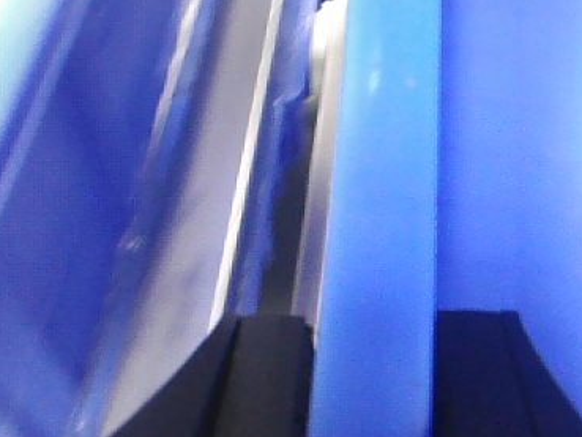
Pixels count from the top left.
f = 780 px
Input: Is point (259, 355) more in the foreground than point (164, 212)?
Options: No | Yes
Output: Yes
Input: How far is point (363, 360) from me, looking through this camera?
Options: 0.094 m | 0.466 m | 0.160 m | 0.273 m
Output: 0.094 m
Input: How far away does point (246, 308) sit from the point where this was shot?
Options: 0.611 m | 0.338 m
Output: 0.338 m
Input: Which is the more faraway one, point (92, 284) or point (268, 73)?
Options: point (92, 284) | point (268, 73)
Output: point (268, 73)
